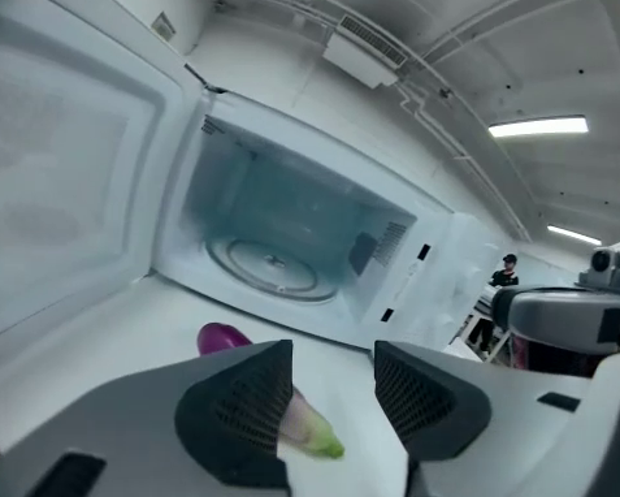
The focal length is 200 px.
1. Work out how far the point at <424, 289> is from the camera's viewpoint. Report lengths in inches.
8.9 in.
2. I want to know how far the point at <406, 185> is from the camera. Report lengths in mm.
207 mm.
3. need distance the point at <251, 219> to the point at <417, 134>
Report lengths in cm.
346.5 cm.
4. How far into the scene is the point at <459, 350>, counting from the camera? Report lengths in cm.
40.0 cm.
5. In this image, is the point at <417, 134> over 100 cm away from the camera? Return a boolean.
True
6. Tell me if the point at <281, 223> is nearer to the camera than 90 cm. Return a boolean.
True
